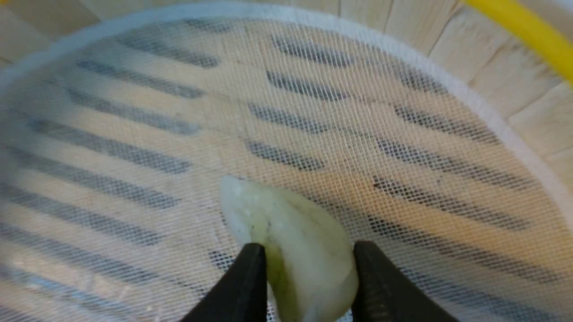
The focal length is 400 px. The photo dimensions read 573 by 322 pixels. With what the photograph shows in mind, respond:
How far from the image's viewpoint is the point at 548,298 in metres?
0.13

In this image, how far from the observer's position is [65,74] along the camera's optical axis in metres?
0.15

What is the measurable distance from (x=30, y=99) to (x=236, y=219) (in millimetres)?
97

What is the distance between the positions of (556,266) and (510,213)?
0.02 metres

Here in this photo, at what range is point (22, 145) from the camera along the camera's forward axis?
0.15m

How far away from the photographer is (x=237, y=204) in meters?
0.12

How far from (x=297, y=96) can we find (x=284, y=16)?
0.099 feet

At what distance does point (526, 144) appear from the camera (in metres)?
0.14

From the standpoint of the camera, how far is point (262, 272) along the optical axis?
103 millimetres

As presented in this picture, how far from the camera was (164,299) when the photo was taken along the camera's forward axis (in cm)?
13.9

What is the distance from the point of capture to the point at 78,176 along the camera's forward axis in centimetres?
15.0

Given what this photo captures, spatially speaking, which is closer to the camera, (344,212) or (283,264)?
(283,264)

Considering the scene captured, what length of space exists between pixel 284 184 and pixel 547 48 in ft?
0.28

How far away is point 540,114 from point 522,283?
5.4 centimetres

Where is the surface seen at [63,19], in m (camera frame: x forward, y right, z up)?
(0.143, -0.078, 0.051)

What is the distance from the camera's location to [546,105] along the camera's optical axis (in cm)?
11.8

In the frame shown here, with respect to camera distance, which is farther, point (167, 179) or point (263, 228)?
point (167, 179)

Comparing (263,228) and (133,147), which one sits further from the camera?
(133,147)

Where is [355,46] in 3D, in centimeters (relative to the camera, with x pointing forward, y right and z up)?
(14.6, 2.5, 4.2)

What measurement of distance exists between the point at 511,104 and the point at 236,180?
0.09 metres

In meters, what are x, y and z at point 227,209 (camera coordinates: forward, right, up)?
(0.128, -0.019, -0.014)
